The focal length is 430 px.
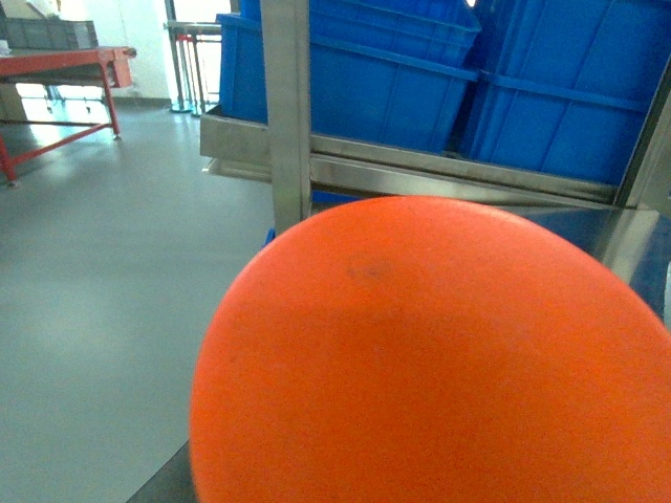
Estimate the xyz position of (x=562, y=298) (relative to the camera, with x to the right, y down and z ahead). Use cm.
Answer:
(3.7, 0.6, 7.0)

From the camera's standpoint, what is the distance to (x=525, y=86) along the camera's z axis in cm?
71.3

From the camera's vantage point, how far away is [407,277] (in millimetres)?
73

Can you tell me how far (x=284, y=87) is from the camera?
2.083 feet

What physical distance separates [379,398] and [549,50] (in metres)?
0.813

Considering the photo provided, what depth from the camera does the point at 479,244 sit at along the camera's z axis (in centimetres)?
7.7

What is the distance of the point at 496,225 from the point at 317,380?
0.045m

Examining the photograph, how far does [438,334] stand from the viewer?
0.066m

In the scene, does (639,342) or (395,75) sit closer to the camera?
(639,342)

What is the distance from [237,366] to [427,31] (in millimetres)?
800

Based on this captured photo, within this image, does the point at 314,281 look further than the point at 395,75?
No

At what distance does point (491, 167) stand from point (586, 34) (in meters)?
0.254

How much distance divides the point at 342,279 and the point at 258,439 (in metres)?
0.029

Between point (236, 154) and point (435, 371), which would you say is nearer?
point (435, 371)

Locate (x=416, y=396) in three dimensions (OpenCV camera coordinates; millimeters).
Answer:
(11, 20, 63)

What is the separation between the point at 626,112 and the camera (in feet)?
2.422

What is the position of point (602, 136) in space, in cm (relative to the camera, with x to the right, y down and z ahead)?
(47.4, -22.6, 76.4)

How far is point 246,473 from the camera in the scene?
6.1 centimetres

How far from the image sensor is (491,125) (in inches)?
29.93

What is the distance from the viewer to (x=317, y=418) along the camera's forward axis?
2.46 inches

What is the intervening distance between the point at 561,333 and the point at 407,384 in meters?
0.026
